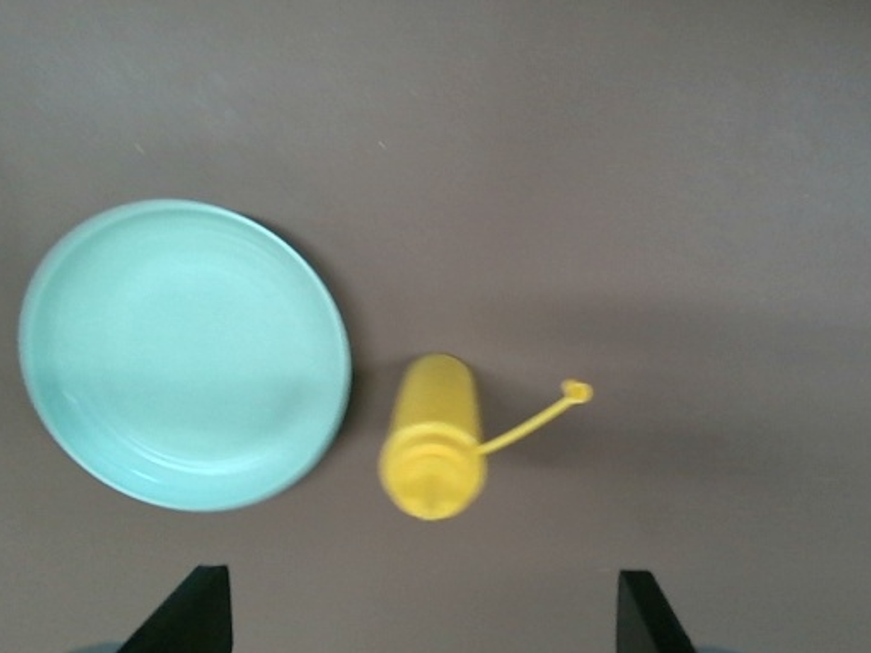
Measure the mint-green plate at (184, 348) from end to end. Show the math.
Physical size ≈ 20.1 cm
Edges: (66, 237), (302, 474)
Apparent size = √((302 − 66)² + (474 − 237)²) = 334 px
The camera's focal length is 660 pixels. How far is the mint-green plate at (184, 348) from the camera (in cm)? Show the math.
Distance from the camera = focal length × physical size ÷ apparent size = 660 × 20.1 ÷ 334 = 39.7 cm
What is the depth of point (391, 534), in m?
0.472
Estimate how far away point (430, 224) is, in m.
0.423
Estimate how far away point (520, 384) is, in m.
0.449
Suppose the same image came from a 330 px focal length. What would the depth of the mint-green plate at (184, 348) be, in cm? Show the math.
Distance from the camera = focal length × physical size ÷ apparent size = 330 × 20.1 ÷ 334 = 19.9 cm
